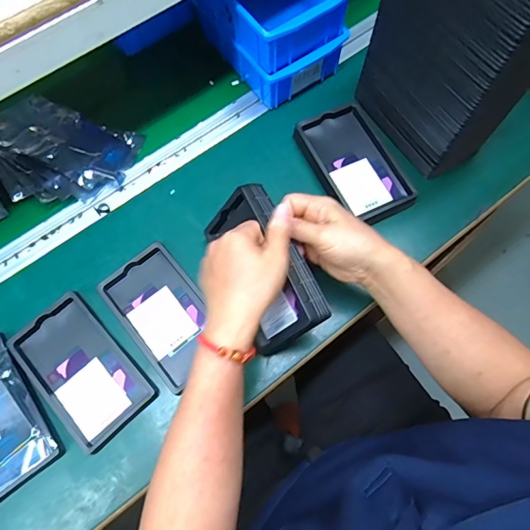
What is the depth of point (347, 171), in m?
0.506
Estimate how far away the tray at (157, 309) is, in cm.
46.8
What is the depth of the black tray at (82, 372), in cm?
44.5
